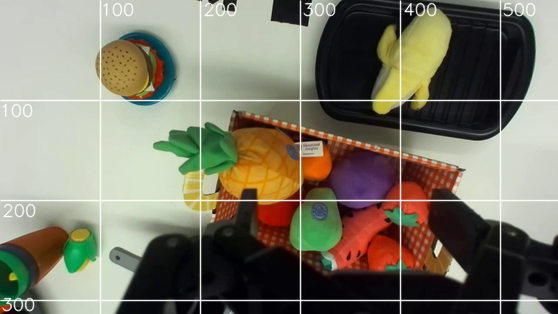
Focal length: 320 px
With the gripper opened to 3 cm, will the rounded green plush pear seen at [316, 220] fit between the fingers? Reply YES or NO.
NO

